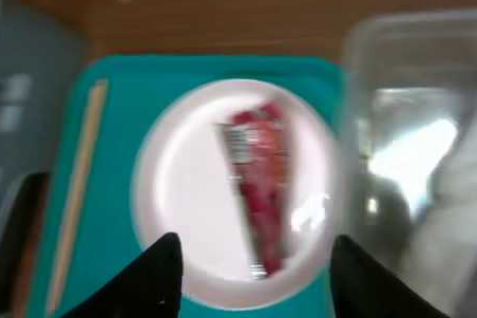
In the left-right direction, how far is the wrapper @ (263,186) from the fingers? 0.6 cm right.
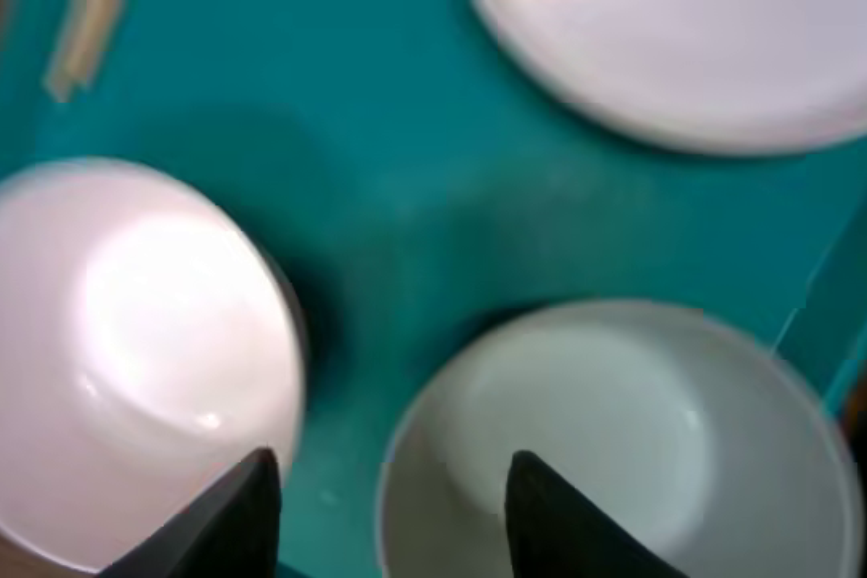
In the left-right direction, how far is the pale green-white bowl @ (636,434) from the fingers? 8.1 cm right.
